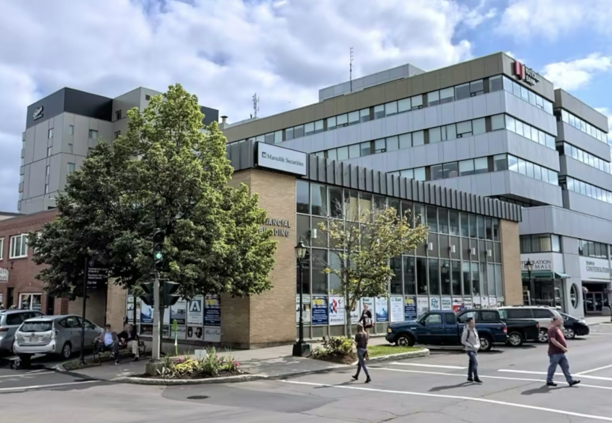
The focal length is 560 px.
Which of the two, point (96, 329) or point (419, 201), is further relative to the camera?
point (419, 201)

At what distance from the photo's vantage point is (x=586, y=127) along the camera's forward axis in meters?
60.5

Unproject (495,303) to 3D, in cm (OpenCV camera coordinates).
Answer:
(1230, 598, 3702)

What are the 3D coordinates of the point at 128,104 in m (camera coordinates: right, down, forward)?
(-24.59, -14.78, 77.55)

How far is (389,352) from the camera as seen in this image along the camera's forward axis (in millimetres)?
20516

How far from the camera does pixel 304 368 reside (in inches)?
673

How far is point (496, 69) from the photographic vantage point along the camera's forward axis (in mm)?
46941

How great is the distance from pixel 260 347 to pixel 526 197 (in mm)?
33882

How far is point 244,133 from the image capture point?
208 ft

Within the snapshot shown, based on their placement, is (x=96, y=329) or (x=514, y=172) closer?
(x=96, y=329)

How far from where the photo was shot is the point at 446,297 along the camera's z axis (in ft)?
108

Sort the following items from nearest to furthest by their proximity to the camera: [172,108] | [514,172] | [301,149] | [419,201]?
1. [172,108]
2. [419,201]
3. [514,172]
4. [301,149]

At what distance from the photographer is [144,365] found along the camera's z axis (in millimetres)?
17780

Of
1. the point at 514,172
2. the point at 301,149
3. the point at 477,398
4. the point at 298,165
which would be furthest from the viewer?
the point at 301,149

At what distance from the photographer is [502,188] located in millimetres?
46496

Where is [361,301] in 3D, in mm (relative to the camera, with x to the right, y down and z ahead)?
(2664, 4359, 27398)

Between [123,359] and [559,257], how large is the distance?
40.3 m

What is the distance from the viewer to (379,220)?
22.4m

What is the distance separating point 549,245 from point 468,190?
811 cm

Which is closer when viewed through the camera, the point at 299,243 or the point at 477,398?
the point at 477,398

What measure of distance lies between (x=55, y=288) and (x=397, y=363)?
1285cm

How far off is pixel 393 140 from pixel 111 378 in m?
41.3

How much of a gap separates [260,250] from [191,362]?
16.4 feet
